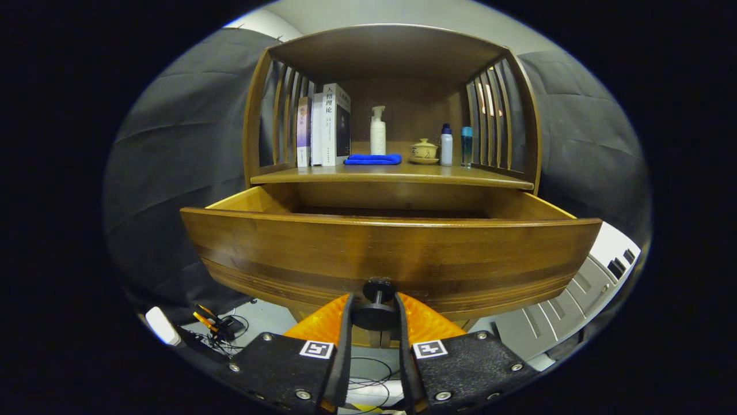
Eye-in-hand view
Relative to the camera, the folded blue cloth located at [372, 159] sits at a depth of 46.2 centimetres.
The white pump bottle located at [377, 131] lies at roughly 48.2 centimetres from the camera.
The camera depth at the desk located at [392, 174] is 27.8 centimetres.
Of the pair the drawer located at [392, 253] and the teal bottle located at [467, 144], the one farther out is the teal bottle.
The dark round knob located at [375, 314] has a depth from the camera of 10.8 centimetres.
Of the small lidded cup located at [424, 151] and the spot at pixel [512, 227], the one nearer the lens is the spot at pixel [512, 227].
The spot at pixel [493, 239] is at a depth of 11.6 centimetres.
The white pump bottle located at [377, 131] and the folded blue cloth located at [372, 159] are 11.0 centimetres apart.
